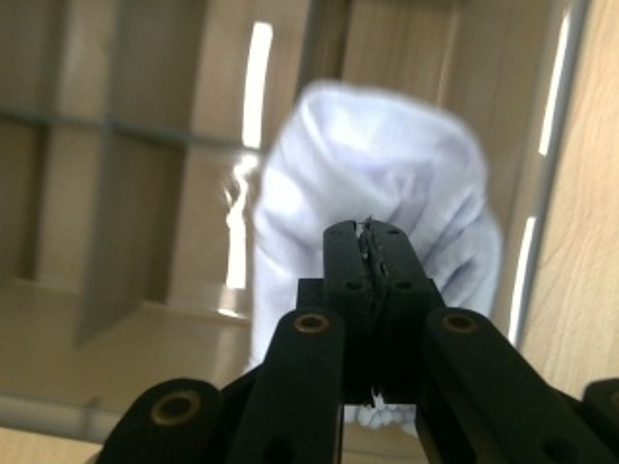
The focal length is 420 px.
Q: Find the depth of the spot at pixel (49, 312). [cm]
A: Roughly 16.2 cm from the viewpoint.
Q: how much farther is the spot at pixel (569, 289) compared to the spot at pixel (138, 370)
[cm]
A: The spot at pixel (569, 289) is farther by 4.6 cm.
Q: What's the depth to the spot at pixel (2, 240)? [cm]
A: Depth: 17.5 cm.
Q: From the camera, how far is the spot at pixel (602, 155)? [cm]
A: The camera is 17.2 cm from the spot at pixel (602, 155).
Q: Looking at this photo, what's the depth of the spot at pixel (24, 341)? [cm]
A: Estimated at 13.6 cm.
